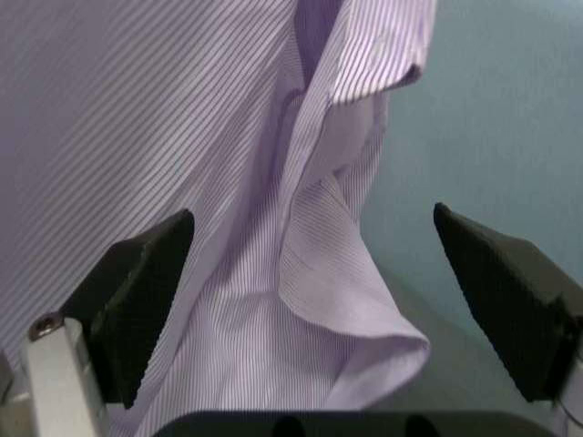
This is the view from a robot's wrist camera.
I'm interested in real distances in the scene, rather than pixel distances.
What's the as-the-crow-flies distance from pixel (403, 107) to pixel (452, 355)? Answer: 10.7 inches.
Is it more than 30 inches from the camera to pixel (403, 107)? Answer: No.
How far off is pixel (406, 103) from whoever took this picture? Answer: 17.1 inches.
